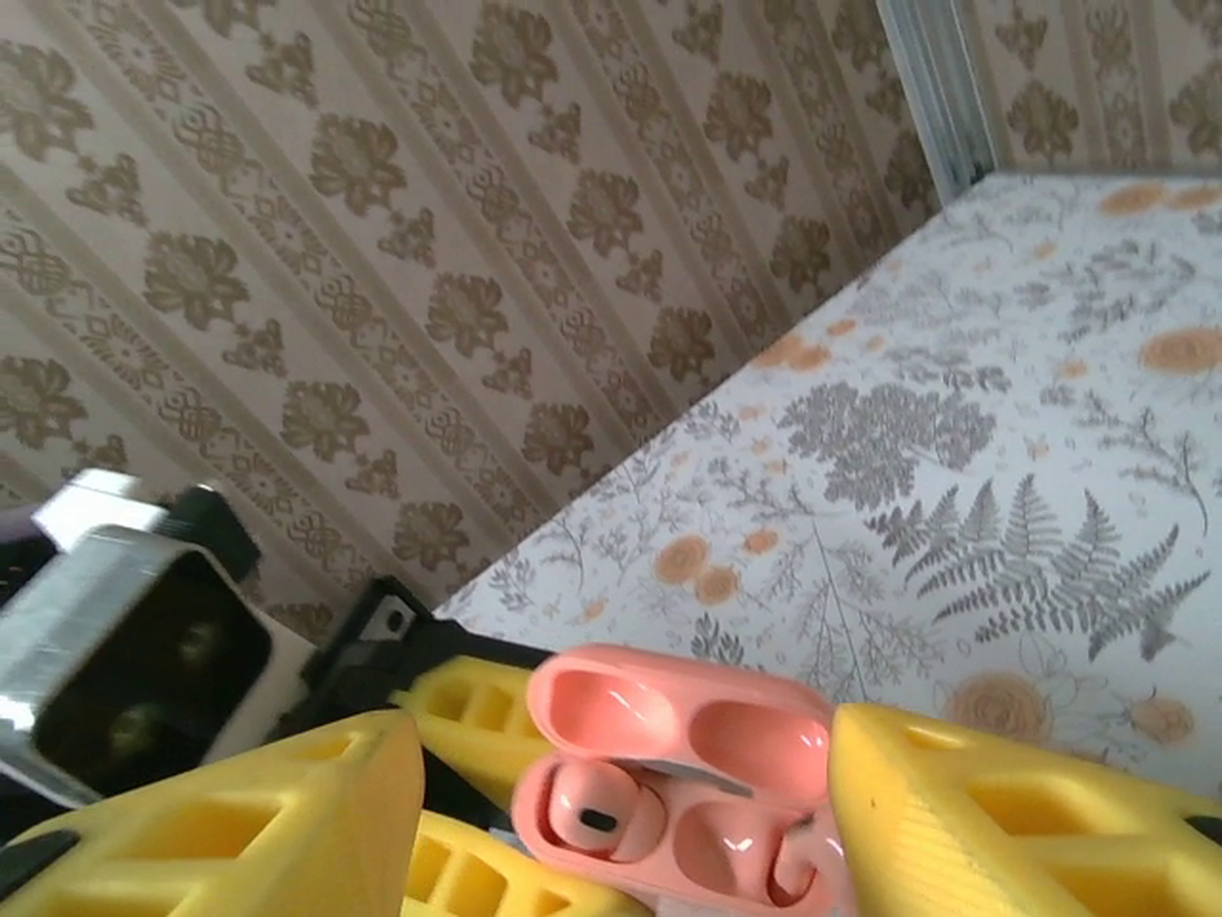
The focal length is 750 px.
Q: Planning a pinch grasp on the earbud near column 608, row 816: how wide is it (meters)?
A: 0.015
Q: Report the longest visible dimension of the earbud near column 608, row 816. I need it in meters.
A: 0.021
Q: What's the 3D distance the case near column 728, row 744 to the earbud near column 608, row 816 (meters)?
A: 0.025
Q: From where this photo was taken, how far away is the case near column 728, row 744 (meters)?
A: 0.133
